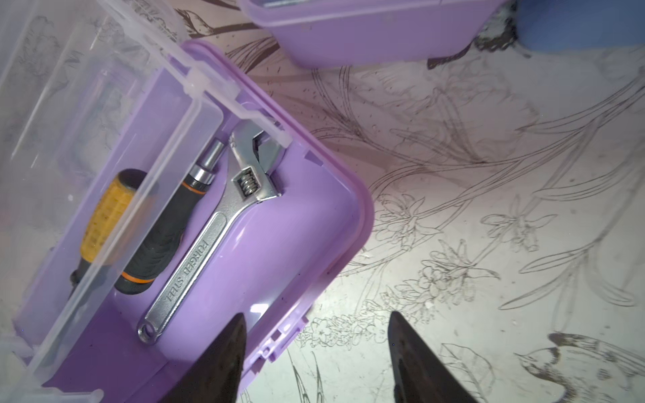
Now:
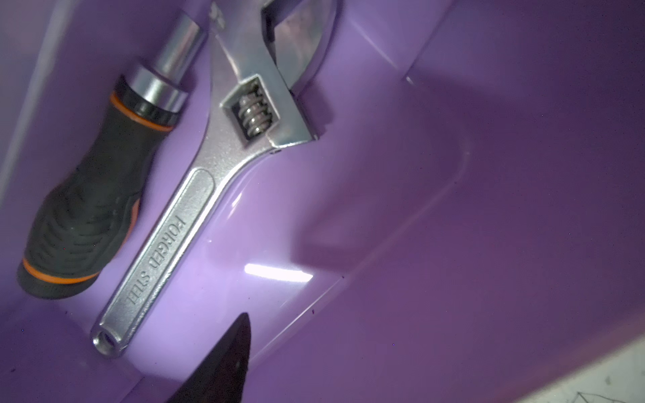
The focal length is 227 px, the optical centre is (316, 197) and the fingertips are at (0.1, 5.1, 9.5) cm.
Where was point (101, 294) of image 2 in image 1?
[148, 297]
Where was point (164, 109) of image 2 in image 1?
[203, 183]
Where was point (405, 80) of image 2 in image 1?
[321, 168]
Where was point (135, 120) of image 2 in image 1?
[189, 189]
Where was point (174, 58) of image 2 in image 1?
[210, 159]
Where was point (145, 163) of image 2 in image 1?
[188, 213]
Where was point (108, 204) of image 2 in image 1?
[171, 234]
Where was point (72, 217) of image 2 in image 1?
[153, 242]
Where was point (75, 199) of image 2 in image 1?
[155, 232]
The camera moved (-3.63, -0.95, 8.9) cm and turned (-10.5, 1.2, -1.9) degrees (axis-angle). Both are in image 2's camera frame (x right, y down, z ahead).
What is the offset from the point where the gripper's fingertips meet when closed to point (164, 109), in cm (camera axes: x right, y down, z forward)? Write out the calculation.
Same point in image 1: (203, 183)
Lens distortion: small, but non-square pixels can throw off triangulation
Depth ≈ 9.8 cm
Right of the camera ≈ -6.6 cm
Down from the camera ≈ -3.5 cm
From the fingertips = (right, down, depth) - fingertips = (-6.6, -3.5, 9.8) - (0.1, 5.1, 9.5) = (-6.7, -8.6, 0.3) cm
Would the fingertips close on that exact spot? no
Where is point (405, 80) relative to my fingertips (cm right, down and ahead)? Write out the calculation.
Same point in image 1: (321, 168)
Lens distortion: small
With the camera's turn undone = (321, 168) rotated by (10.5, -1.2, 1.9) degrees = (318, 124)
Disparity in x = 318 - 405 = -87 px
Pixels from centre = 318 - 316 = 2 px
Depth = (focal length · move right - pixels from centre · move ahead) / disparity = (227 · (-3.63) - 2 · 8.9) / (-87) = (-824.01 - 17.8) / (-87) = -841.81 / (-87) = 9.7 cm
Right of the camera ≈ 3.8 cm
Down from the camera ≈ -4.7 cm
From the fingertips = (right, down, depth) - fingertips = (3.8, -4.7, 9.7) - (0.1, 5.1, 9.5) = (3.7, -9.8, 0.2) cm
Would the fingertips close on that exact spot? no
